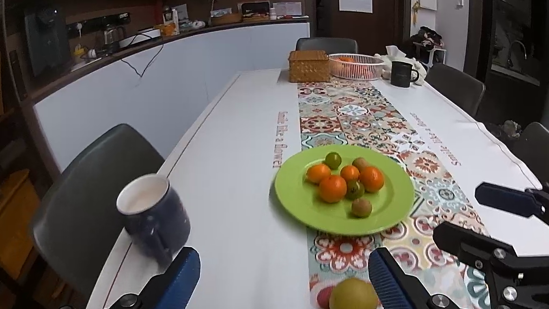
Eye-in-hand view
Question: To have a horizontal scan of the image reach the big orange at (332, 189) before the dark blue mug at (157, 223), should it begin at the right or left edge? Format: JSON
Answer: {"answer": "right"}

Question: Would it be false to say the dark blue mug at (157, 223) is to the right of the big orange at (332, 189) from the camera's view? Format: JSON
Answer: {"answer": "yes"}

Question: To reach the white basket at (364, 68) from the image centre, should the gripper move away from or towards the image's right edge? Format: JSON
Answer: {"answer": "towards"}

